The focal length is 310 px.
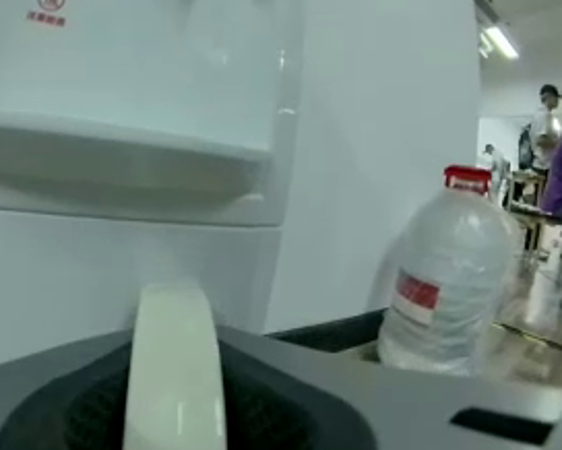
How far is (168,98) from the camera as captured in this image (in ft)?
0.656

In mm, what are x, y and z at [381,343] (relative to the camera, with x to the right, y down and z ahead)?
(264, 302, 821)

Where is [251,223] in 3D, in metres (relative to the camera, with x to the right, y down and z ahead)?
(-0.022, -0.001, 0.237)

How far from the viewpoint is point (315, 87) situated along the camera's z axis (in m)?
0.604

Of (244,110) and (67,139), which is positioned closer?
(67,139)

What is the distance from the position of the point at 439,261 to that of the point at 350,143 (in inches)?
12.88

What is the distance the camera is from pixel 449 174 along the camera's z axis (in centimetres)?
70.9

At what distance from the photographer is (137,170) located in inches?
6.26

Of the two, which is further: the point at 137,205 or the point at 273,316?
the point at 273,316

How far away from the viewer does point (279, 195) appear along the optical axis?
251mm

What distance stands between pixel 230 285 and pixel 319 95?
1.635ft

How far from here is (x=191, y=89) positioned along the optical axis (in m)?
0.209

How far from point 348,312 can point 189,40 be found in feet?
2.485

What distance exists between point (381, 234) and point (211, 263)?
0.683 metres

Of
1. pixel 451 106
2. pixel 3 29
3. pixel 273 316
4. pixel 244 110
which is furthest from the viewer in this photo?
pixel 451 106

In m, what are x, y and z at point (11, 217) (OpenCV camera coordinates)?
(-0.148, 0.000, 0.131)

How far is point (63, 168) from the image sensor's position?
0.135 m

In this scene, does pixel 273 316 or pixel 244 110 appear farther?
pixel 273 316

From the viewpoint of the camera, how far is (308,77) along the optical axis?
589mm

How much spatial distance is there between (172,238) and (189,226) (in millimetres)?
14

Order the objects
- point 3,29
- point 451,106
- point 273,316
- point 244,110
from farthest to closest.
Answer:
point 451,106, point 273,316, point 244,110, point 3,29

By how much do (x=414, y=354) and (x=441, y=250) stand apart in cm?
23.8

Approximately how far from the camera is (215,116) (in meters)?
0.223
